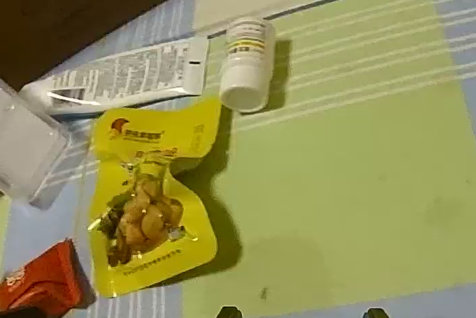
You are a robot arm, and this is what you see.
The distance of the yellow pouch at pixel (149,229) from the white bottle at pixel (251,38) is about 110 mm.
The camera is separated from the yellow pouch at pixel (149,229) by 237 mm.
